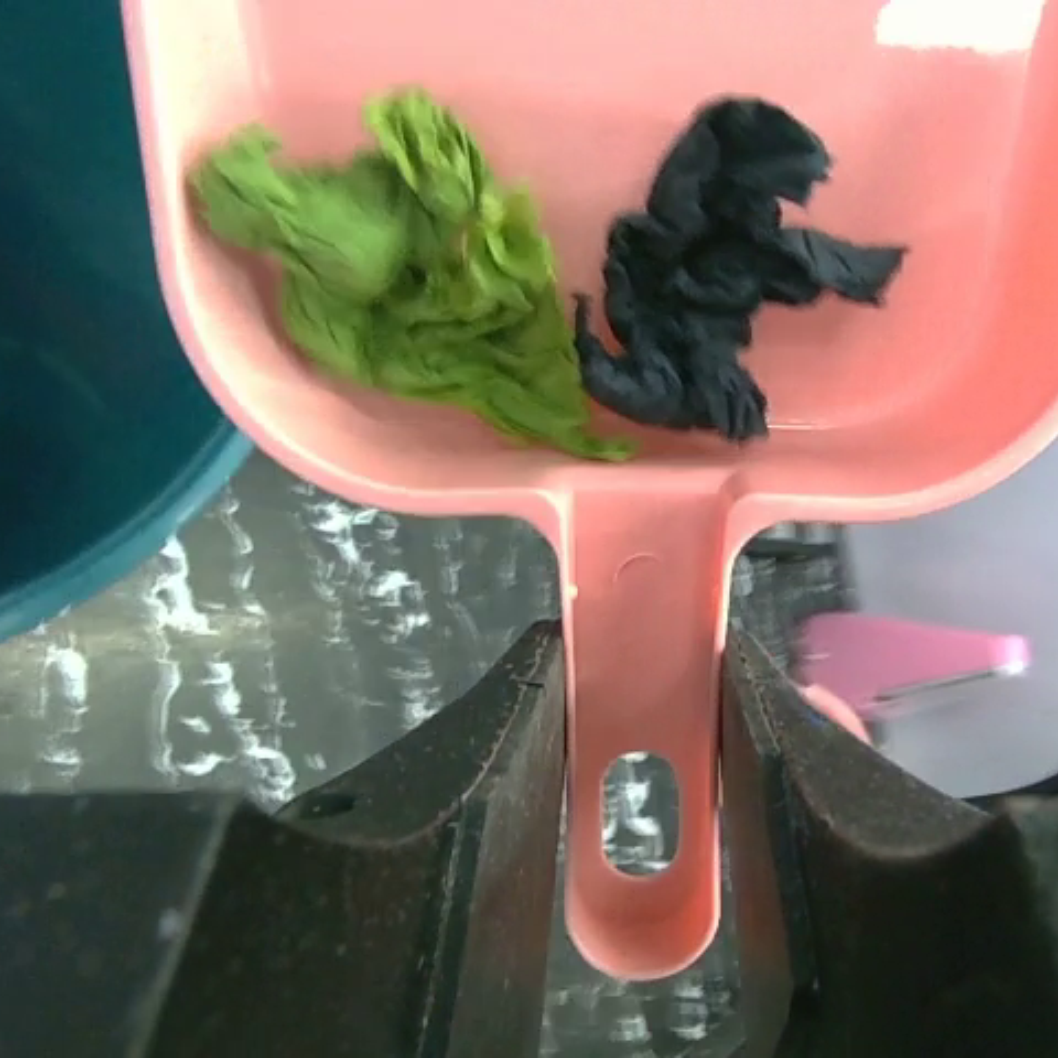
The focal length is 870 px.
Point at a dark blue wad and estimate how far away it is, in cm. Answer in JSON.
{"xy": [715, 265], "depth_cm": 14.2}
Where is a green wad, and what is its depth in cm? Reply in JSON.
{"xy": [384, 243], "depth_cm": 13.6}
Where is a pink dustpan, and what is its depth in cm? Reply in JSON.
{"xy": [671, 474], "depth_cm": 13.2}
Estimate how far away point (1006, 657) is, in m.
0.751
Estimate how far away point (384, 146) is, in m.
0.130
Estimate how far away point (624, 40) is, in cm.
13.7
